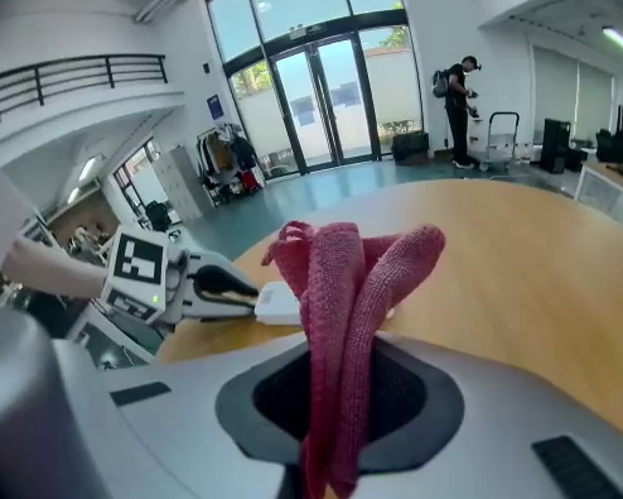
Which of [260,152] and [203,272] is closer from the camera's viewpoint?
[203,272]

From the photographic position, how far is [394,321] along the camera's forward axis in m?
0.205

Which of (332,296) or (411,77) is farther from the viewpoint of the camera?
(411,77)

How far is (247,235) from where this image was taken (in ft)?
7.829

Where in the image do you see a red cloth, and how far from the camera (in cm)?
(341, 310), 7.9 cm

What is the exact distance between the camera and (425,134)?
2.253m

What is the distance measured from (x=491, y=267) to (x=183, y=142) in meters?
4.493

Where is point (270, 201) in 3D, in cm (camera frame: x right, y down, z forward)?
(-64.9, -73.6, 295.2)

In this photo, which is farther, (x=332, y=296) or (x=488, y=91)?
(x=488, y=91)

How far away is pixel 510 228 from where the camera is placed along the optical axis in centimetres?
22.1

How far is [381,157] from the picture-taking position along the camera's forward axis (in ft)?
9.502

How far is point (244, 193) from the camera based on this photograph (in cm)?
352.7

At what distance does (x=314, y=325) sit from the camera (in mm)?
78

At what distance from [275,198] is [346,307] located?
3054 millimetres

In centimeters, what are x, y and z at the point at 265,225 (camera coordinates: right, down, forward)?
(-58.6, -29.7, 243.3)

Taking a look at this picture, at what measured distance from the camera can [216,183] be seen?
3372mm

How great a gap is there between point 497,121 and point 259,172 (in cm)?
390.8

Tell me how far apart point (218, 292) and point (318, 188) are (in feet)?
8.705
